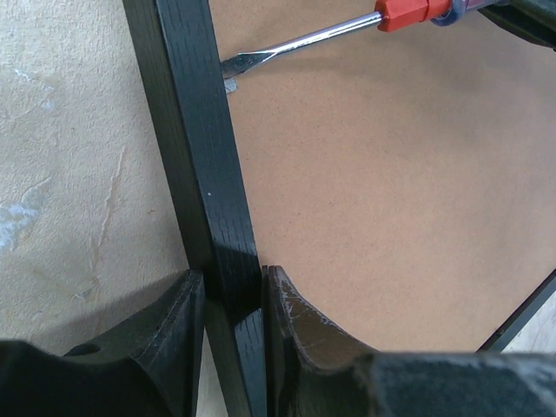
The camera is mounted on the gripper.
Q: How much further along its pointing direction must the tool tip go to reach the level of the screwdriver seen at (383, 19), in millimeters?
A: Around 57 mm forward.
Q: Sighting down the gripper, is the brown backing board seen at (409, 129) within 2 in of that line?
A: No
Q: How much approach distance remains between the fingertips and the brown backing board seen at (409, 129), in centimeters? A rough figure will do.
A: Approx. 9 cm.
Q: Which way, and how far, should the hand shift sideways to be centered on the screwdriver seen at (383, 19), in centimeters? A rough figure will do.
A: Close to 5 cm right.
